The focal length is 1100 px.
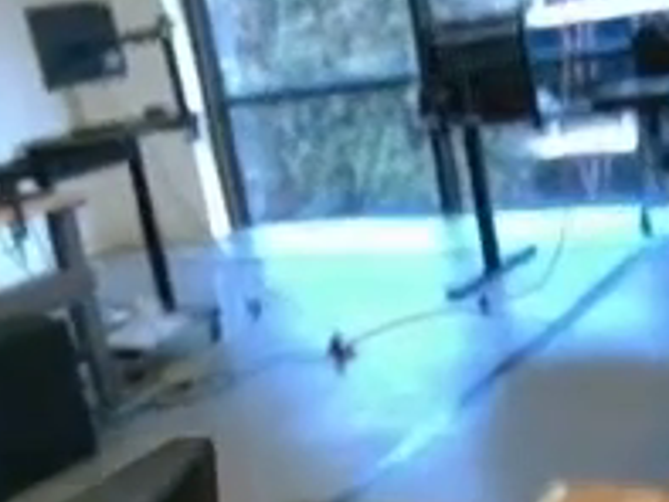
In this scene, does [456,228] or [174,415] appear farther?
[456,228]

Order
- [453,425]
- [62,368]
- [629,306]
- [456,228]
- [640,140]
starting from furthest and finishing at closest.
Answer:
[456,228] → [640,140] → [629,306] → [62,368] → [453,425]

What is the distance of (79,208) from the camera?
414.3cm

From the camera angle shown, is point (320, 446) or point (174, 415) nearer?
point (320, 446)

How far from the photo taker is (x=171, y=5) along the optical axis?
18.081 ft

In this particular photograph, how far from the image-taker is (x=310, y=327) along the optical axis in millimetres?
4481

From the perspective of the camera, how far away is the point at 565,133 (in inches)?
181.39

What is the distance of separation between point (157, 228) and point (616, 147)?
200.7cm

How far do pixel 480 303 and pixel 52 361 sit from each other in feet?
5.647

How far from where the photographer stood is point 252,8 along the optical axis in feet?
17.460

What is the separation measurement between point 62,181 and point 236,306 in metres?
1.090

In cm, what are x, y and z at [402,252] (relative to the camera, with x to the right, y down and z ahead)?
(32.9, 1.2, 519.3)

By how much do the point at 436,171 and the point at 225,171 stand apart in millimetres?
1152

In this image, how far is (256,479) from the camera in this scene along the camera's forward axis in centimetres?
319.6

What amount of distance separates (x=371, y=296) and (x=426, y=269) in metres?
0.353

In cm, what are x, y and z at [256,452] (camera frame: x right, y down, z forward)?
(-23.4, 62.4, 340.4)

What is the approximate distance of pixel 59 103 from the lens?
457.2 centimetres

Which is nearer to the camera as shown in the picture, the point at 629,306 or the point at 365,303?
the point at 629,306

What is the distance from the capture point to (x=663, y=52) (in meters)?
4.351

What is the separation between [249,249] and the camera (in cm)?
557.8

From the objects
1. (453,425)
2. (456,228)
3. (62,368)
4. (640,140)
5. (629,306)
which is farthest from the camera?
(456,228)

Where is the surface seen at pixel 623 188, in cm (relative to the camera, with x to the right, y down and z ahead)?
(120.7, -26.0, 451.1)

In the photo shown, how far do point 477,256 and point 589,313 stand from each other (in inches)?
37.12
